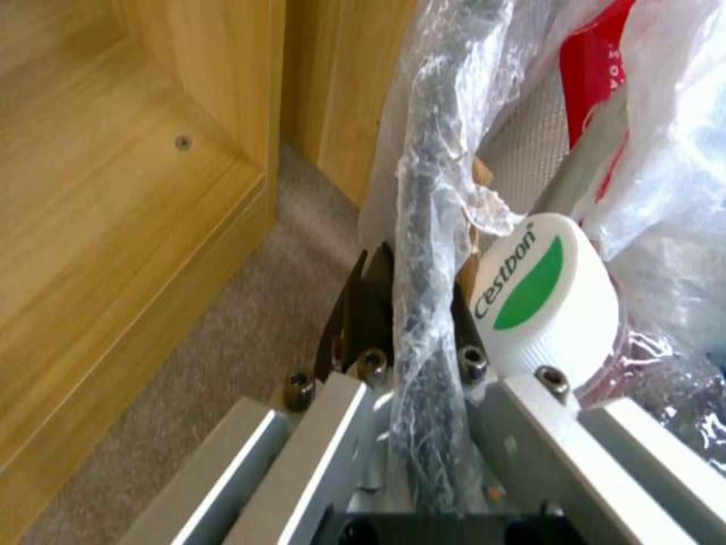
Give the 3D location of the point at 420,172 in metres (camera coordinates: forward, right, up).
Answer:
(0.108, 0.017, 0.022)

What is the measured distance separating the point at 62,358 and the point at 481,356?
28.5cm

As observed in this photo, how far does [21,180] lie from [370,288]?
0.319m

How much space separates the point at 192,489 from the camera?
0.227 ft

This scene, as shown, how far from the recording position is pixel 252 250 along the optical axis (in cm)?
41.2

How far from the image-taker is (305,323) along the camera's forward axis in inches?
15.99

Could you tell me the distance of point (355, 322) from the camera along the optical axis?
0.117m

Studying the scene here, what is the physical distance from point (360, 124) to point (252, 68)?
13.6 centimetres

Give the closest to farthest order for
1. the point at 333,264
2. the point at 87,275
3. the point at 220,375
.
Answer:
the point at 87,275 < the point at 220,375 < the point at 333,264

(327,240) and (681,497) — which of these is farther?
(327,240)

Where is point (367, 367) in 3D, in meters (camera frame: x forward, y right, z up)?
(0.102, 0.002, -0.019)

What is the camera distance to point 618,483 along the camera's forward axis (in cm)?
6.5

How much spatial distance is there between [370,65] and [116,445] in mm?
350

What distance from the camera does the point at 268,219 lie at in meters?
0.415

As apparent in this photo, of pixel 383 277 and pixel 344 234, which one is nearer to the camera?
pixel 383 277

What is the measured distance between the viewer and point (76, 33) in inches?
13.86

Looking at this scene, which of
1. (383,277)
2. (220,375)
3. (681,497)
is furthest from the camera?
(220,375)

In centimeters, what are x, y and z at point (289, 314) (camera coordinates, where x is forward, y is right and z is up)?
(40.5, -8.0, -3.2)

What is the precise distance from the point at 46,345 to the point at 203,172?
154 millimetres

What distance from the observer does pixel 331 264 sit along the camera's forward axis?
1.443 feet

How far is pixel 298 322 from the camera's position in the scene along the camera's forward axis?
0.405 metres

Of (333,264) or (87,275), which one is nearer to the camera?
(87,275)

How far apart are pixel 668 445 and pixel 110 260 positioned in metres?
0.335
